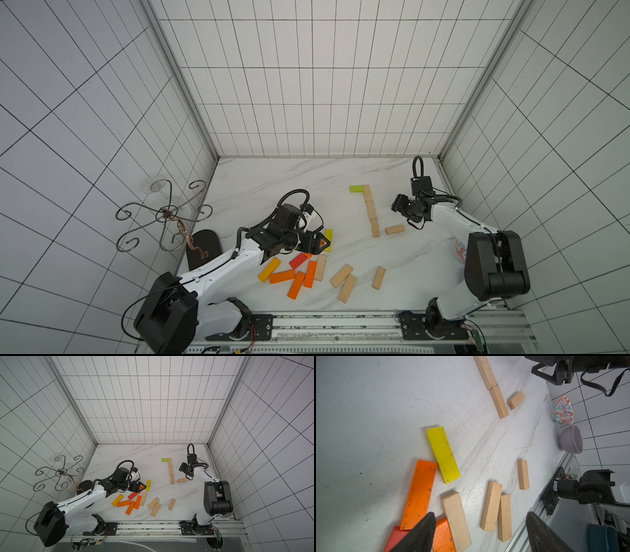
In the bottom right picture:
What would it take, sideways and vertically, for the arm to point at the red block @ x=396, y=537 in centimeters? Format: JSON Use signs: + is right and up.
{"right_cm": -10.4, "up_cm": -6.2}

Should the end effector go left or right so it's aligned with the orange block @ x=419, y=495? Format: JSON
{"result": "left"}

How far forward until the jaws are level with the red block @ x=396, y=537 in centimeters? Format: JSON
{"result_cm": 1.7}

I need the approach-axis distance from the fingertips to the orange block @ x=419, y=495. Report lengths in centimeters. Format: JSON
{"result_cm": 5.4}

